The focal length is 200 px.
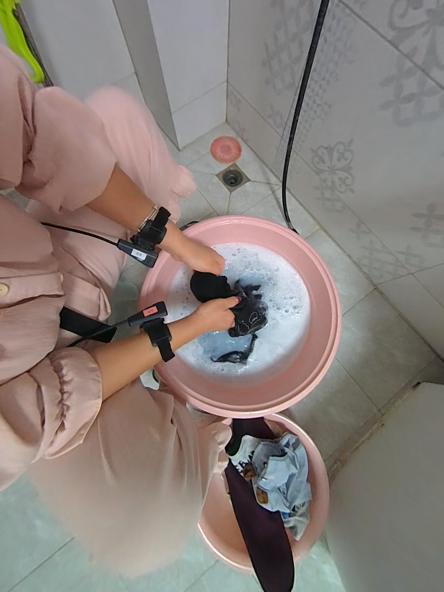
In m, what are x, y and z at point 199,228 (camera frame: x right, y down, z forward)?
(-0.057, -0.172, 0.515)

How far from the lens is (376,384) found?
2.338 feet

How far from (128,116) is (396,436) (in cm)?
107.2

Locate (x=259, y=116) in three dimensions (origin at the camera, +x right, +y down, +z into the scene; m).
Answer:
(0.139, -0.663, 0.753)

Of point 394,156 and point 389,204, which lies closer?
point 394,156

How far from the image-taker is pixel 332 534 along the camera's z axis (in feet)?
1.870

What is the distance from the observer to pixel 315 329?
63.0 cm

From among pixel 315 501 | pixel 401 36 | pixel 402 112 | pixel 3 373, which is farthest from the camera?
pixel 315 501

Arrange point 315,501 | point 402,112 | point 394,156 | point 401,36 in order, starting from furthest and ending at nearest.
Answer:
1. point 315,501
2. point 394,156
3. point 402,112
4. point 401,36

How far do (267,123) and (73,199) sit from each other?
767 millimetres

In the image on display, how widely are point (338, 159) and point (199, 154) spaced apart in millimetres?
552

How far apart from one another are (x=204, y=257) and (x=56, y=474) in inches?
34.11

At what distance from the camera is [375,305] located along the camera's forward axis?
2.498ft

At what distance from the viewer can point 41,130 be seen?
228 millimetres

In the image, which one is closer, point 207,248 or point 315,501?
point 207,248

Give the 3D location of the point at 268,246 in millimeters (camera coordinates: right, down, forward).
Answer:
(135, -142, 584)

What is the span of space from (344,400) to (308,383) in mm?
379

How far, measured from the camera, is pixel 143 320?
1.219ft

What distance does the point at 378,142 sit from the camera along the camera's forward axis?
49.0cm

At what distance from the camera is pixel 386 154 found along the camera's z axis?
0.490 meters

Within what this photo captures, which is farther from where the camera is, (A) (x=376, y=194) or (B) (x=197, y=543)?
(B) (x=197, y=543)

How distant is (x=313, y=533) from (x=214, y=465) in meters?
0.471

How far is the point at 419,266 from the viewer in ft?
1.943
